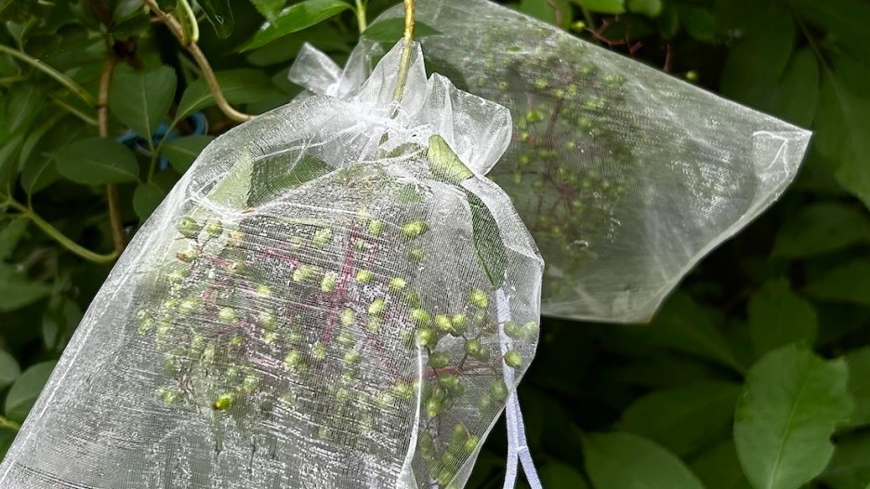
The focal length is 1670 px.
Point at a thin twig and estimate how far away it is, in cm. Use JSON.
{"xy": [106, 134], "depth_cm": 77.5}
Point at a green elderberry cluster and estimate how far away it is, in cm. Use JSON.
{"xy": [332, 327], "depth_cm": 53.6}
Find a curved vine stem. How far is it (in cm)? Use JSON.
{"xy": [180, 36], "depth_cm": 69.7}
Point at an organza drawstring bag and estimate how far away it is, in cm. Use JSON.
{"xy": [283, 419], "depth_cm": 53.5}
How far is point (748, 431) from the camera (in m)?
0.781
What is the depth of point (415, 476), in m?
0.540
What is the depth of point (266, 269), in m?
0.538
